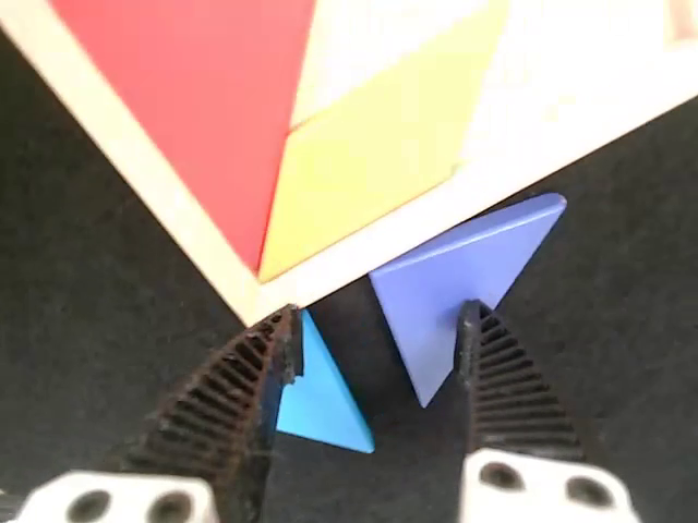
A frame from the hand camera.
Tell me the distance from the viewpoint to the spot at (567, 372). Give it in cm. about 13.7 centimetres
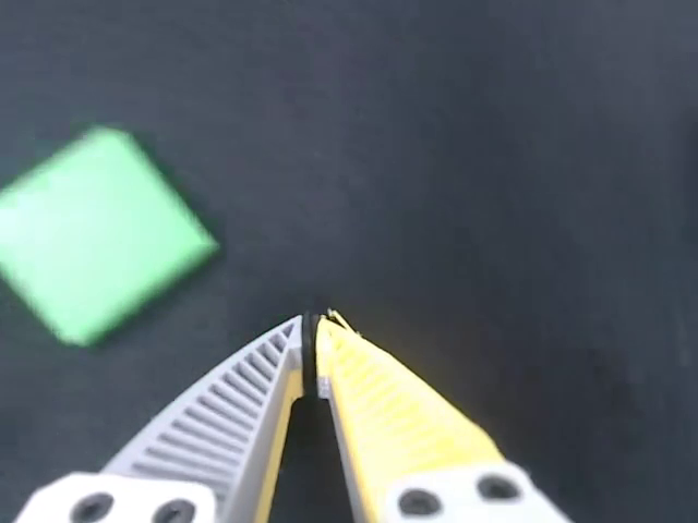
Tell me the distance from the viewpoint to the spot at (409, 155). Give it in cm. about 13.8 centimetres
